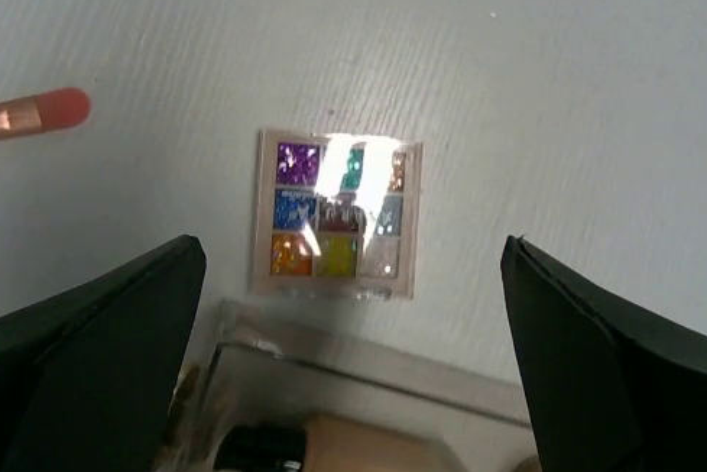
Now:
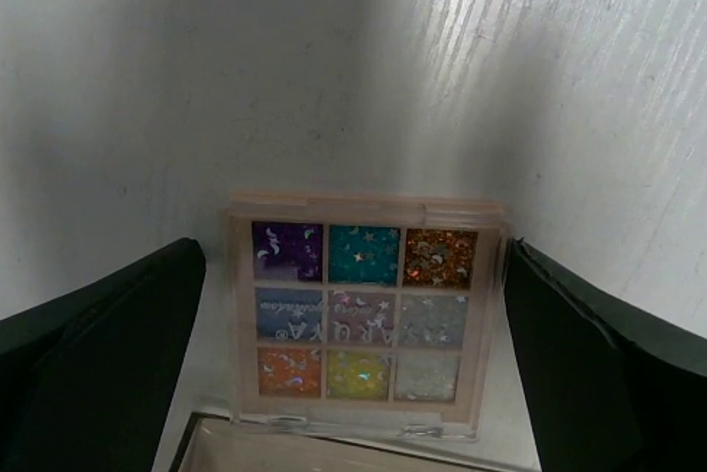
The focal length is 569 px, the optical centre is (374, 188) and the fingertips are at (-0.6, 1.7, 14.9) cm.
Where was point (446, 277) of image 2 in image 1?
[389, 185]
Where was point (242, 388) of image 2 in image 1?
[259, 270]
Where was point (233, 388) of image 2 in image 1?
[251, 271]
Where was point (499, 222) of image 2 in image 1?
[418, 149]
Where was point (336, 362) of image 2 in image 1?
[322, 248]
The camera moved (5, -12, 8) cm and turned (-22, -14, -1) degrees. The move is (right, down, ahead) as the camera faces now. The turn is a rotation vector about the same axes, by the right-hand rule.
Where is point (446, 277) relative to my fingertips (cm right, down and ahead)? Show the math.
Same point in image 1: (389, 185)
Lens distortion: small
With the camera's turn undone = (389, 185) rotated by (22, 14, 1) degrees = (543, -50)
Disparity in y = -50 − 277 = -327 px
Pixels from centre = -50 − 188 = -238 px
Depth = (focal length × move down − pixels from centre × move ahead) / disparity = (569 × (-12) − (-238) × 8) / (-327) = (-6828 − (-1904)) / (-327) = -4924 / (-327) = 15.1 cm
Right of the camera = (x − centre x) × depth / focal length = (446 − 374) × 15.1 / 569 = 1.9 cm
Down from the camera = (y − centre y) × depth / focal length = (277 − 188) × 15.1 / 569 = 2.4 cm
Offset = (right, down, depth) − fingertips = (1.9, 2.4, 15.1) − (-0.6, 1.7, 14.9) = (2.5, 0.7, 0.2) cm
Would the fingertips close on that exact spot? maybe
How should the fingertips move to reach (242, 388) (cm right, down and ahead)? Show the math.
Same point in image 1: (259, 270)
Lens distortion: small
With the camera's turn undone = (259, 270) rotated by (22, 14, 1) degrees = (401, 47)
Disparity in y = 47 − 388 = -341 px
Pixels from centre = 47 − 188 = -141 px
Depth = (focal length × move down − pixels from centre × move ahead) / disparity = (569 × (-12) − (-141) × 8) / (-341) = (-6828 − (-1128)) / (-341) = -5700 / (-341) = 16.7 cm
Right of the camera = (x − centre x) × depth / focal length = (242 − 374) × 16.7 / 569 = -3.9 cm
Down from the camera = (y − centre y) × depth / focal length = (388 − 188) × 16.7 / 569 = 5.9 cm
Offset = (right, down, depth) − fingertips = (-3.9, 5.9, 16.7) − (-0.6, 1.7, 14.9) = (-3.3, 4.2, 1.8) cm
Would the fingertips close on that exact spot? no
